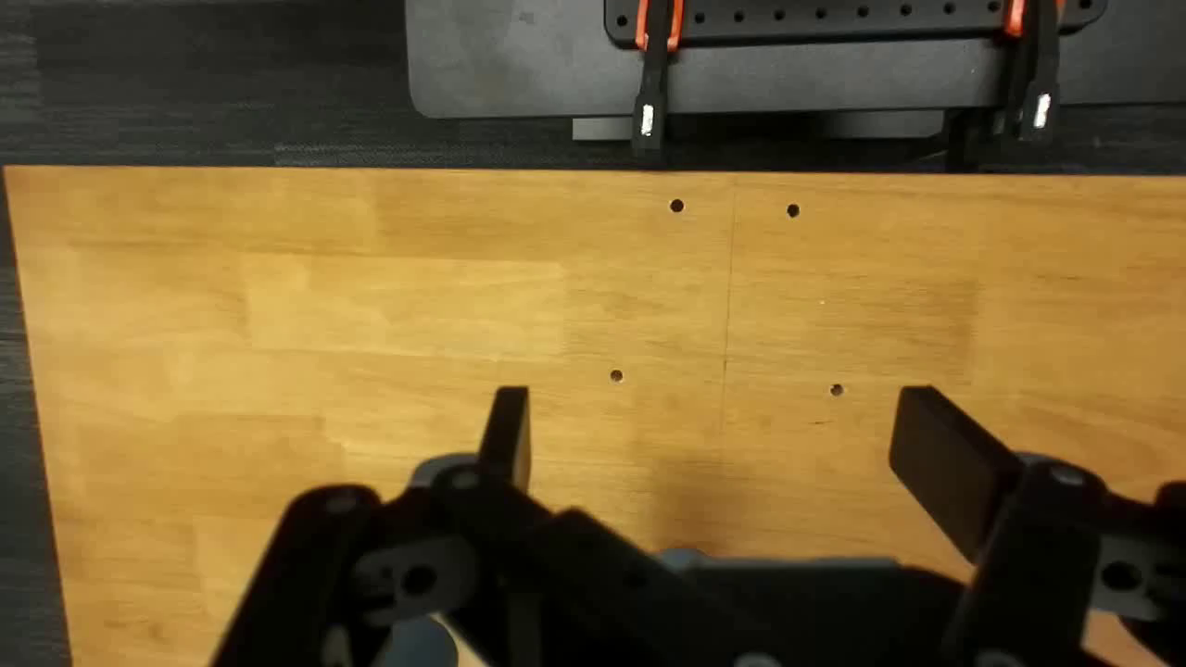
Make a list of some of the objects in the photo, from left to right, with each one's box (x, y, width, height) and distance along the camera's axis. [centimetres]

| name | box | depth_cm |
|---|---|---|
| dark gray table | [406, 0, 780, 118] | 48.9 |
| black clamp | [631, 0, 53, 163] | 45.3 |
| black clamp | [948, 0, 117, 171] | 41.0 |

